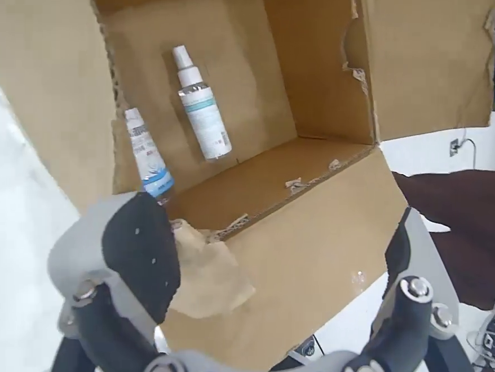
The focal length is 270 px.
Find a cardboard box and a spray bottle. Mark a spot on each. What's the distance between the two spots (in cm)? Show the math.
Cardboard box: pixel (333, 32), depth ≈ 29.6 cm
Spray bottle: pixel (195, 94), depth ≈ 31.1 cm
Difference across the image ≈ 17.1 cm
Depth difference = 31.1 − 29.6 = 1.5 cm
Distance = √(difference across the image² + depth difference²) = √(17.1² + 1.5²) = 17.2 cm
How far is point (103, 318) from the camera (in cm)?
6.8
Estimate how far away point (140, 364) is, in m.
0.06
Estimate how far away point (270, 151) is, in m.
0.40
